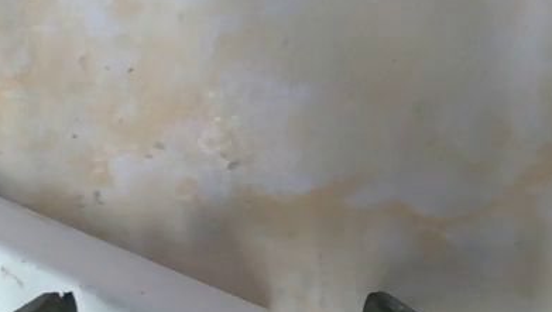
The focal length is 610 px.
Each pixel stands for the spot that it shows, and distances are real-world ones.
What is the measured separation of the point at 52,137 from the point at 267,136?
0.069 meters

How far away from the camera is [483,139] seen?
134 millimetres

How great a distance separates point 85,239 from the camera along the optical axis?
0.174 meters

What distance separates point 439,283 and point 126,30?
10.1 centimetres

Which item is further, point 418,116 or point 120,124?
point 120,124

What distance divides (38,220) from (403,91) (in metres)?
0.113

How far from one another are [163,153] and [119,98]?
0.063ft

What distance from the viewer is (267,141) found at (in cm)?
15.3

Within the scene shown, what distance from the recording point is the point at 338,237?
151mm

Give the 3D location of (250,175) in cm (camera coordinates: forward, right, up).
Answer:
(15.6, -0.7, -0.5)

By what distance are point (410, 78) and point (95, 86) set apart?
0.085 meters

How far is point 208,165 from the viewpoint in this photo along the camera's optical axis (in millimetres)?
161

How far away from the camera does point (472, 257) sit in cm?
14.0

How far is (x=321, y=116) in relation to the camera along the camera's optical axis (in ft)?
0.480

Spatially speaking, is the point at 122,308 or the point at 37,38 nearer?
the point at 122,308

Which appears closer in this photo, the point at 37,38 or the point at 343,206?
the point at 343,206

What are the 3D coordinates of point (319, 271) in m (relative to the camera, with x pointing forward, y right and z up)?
(0.155, 0.011, -0.030)

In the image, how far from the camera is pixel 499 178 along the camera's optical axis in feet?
0.441

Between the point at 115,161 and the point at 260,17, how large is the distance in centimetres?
5.9

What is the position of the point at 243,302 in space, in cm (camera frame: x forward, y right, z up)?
(16.1, -0.9, -4.0)

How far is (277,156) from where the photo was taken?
0.152 meters
